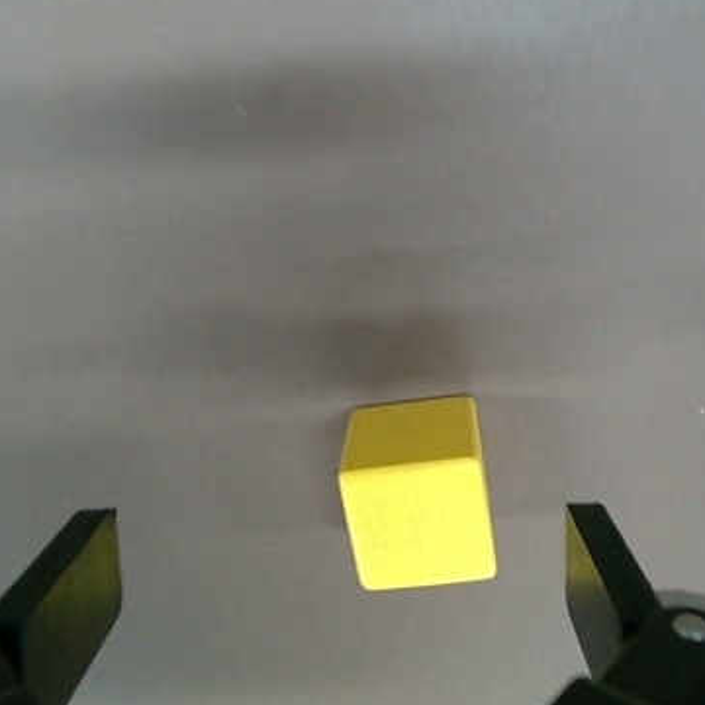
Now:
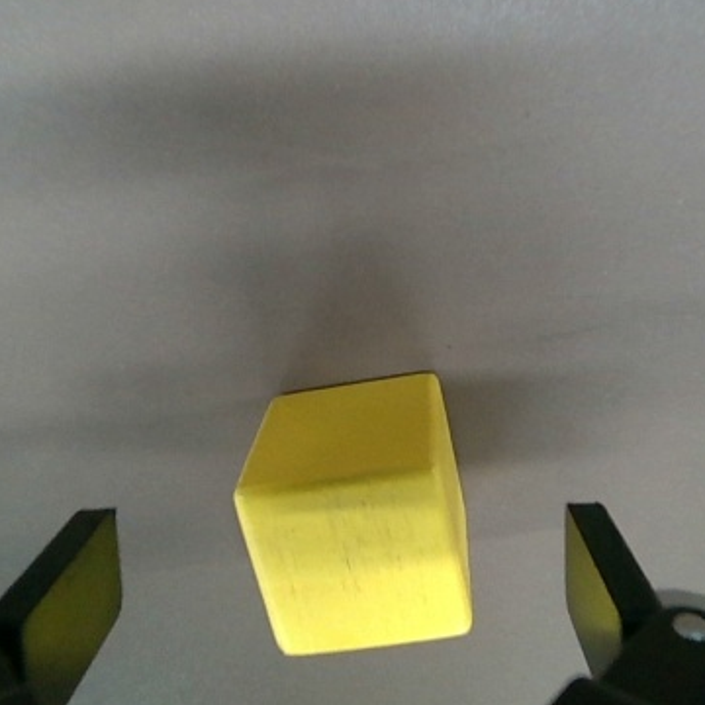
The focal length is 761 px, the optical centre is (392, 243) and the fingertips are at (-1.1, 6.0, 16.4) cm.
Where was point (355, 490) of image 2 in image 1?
[421, 474]
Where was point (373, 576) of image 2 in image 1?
[430, 535]
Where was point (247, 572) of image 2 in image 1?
[342, 531]
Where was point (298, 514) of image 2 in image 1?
[382, 491]
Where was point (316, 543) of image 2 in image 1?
[394, 511]
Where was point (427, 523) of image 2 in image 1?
[470, 497]
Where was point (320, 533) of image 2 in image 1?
[397, 504]
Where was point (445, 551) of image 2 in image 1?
[482, 516]
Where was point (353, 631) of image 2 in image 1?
[414, 573]
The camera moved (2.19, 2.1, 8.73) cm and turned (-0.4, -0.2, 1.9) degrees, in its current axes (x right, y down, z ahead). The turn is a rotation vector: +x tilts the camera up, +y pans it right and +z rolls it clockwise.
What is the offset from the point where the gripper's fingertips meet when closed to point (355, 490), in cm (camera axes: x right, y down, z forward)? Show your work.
In image 1: (421, 474)
Lens distortion: small
Corrected for the turn = (421, 474) rotated by (0.4, 0.2, -1.9) degrees = (431, 467)
Parallax in x = 431 − 355 = 76 px
Pixels from centre = 431 − 392 = 39 px
Depth = (focal length × move right − pixels from centre × move ahead) / parallax = (761 × 2.19 − 39 × 8.73) / 76 = (1666.59 − 340.47) / 76 = 1326.12 / 76 = 17.4 cm
Right of the camera = (x − centre x) × depth / focal length = (355 − 392) × 17.4 / 761 = -0.8 cm
Down from the camera = (y − centre y) × depth / focal length = (490 − 243) × 17.4 / 761 = 5.6 cm
From the fingertips = (right, down, depth) − fingertips = (-0.8, 5.6, 17.4) − (-1.1, 6.0, 16.4) = (0.3, -0.4, 1.0) cm
If I closed now, would that point be between the fingertips? maybe
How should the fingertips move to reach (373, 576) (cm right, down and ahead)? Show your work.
In image 1: (430, 535)
Lens distortion: small
Corrected for the turn = (430, 535) rotated by (0.4, 0.2, -1.9) degrees = (442, 528)
Parallax in x = 442 − 373 = 69 px
Pixels from centre = 442 − 392 = 50 px
Depth = (focal length × move right − pixels from centre × move ahead) / parallax = (761 × 2.19 − 50 × 8.73) / 69 = (1666.59 − 436.5) / 69 = 1230.09 / 69 = 17.8 cm
Right of the camera = (x − centre x) × depth / focal length = (373 − 392) × 17.8 / 761 = -0.4 cm
Down from the camera = (y − centre y) × depth / focal length = (576 − 243) × 17.8 / 761 = 7.8 cm
From the fingertips = (right, down, depth) − fingertips = (-0.4, 7.8, 17.8) − (-1.1, 6.0, 16.4) = (0.7, 1.8, 1.4) cm
If I closed now, would that point be between the fingertips? no
